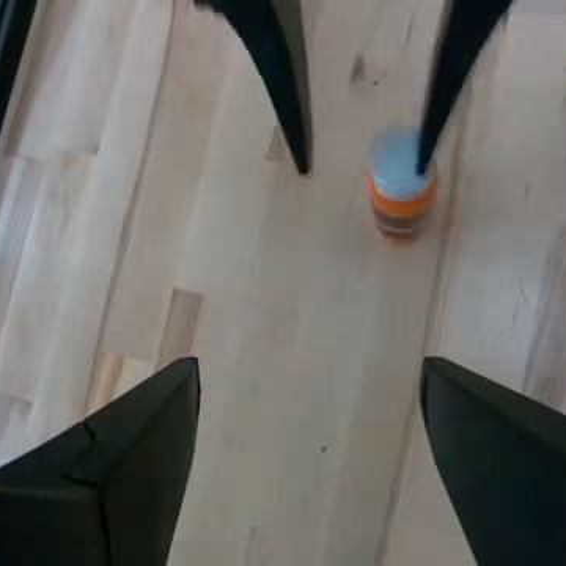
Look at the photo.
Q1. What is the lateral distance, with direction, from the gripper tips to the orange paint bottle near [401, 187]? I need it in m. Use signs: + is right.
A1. 0.047

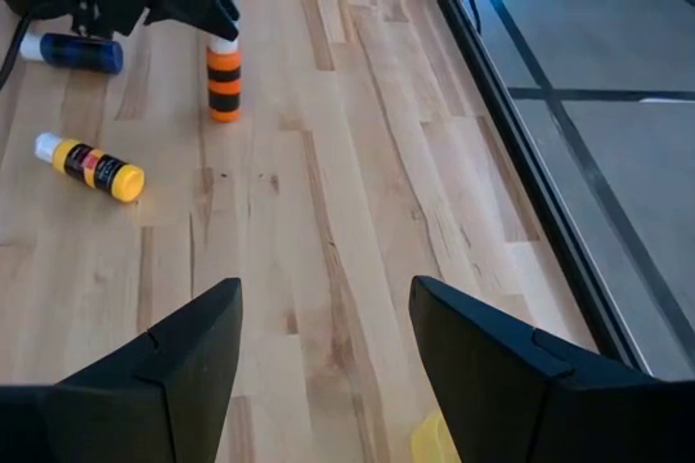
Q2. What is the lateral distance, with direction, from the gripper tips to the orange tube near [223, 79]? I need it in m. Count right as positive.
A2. -0.083

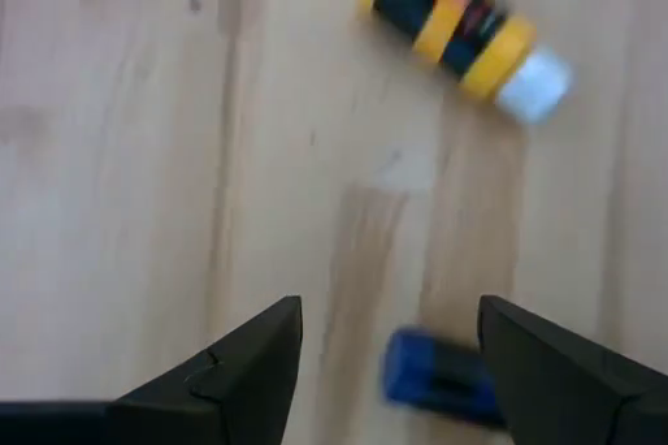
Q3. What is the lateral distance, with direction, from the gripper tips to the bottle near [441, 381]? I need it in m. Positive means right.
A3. 0.025

